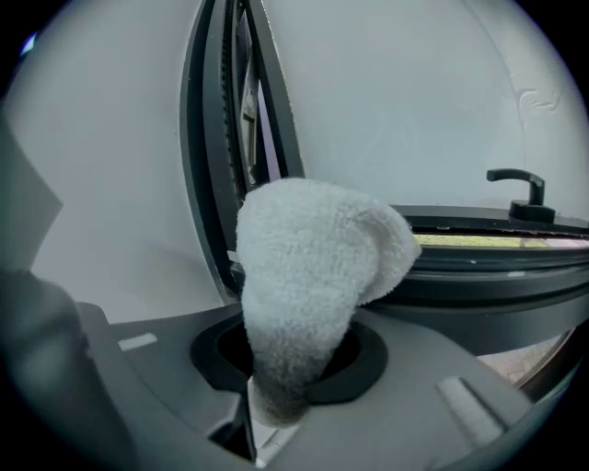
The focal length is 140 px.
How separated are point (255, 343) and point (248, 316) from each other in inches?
0.65

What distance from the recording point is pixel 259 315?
6.3cm

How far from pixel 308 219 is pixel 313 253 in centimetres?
1.4

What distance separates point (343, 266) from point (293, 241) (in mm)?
25

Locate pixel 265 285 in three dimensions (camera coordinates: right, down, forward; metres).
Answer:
(-0.014, 0.025, 0.062)

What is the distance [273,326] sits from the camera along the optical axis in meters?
0.06

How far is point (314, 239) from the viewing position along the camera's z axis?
57 millimetres

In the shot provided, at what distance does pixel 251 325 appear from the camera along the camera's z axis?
0.07 m

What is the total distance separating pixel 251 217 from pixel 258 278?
29mm

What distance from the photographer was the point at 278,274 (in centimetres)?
6.0

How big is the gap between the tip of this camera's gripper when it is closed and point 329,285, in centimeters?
6.0

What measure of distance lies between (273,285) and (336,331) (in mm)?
40

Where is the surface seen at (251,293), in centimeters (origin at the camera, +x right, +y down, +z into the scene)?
(-2.2, 3.1, 6.6)

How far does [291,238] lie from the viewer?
0.191ft

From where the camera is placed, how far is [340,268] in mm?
59

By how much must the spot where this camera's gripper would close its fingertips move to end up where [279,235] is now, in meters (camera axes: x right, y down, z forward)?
(0.000, -0.052, -0.047)

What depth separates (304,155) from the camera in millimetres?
196

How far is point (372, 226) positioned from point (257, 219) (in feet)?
0.17

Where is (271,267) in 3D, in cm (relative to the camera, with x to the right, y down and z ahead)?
(-1.1, 1.5, 6.1)

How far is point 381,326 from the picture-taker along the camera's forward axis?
61 millimetres
